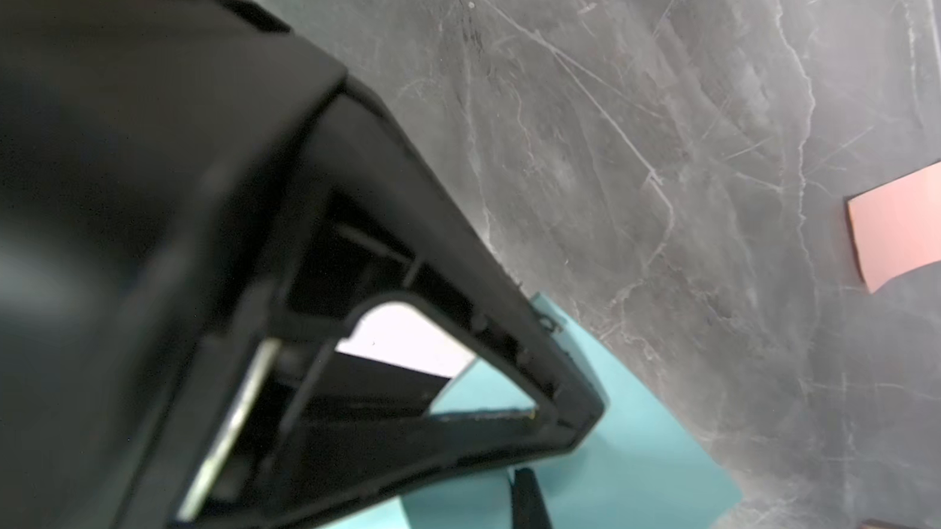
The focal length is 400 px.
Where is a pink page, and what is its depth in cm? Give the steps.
Pixel: (911, 221)
Edges: (890, 182), (925, 264)
Size in the image = sqrt((925 - 890)**2 + (264 - 182)**2) = 89 px
Actual size ~ 5.0 cm
Distance from the camera = focal length * actual size / size in the image = 400 * 5.0 / 89 = 22.5 cm
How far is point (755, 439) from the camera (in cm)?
22.9
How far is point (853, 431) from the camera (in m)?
0.236
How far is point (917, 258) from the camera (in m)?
0.235
